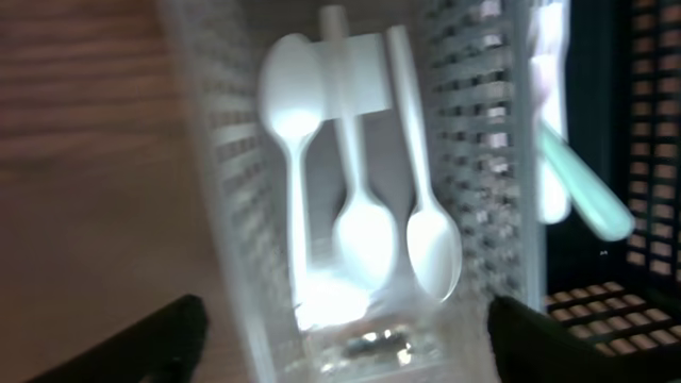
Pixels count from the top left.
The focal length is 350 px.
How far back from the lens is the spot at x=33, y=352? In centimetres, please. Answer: 22.1
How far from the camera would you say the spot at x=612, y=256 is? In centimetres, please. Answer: 23.9
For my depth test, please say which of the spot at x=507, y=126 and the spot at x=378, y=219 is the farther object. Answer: spot at x=378, y=219
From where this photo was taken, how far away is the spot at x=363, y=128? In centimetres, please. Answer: 21.4
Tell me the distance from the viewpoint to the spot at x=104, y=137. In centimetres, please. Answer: 19.9
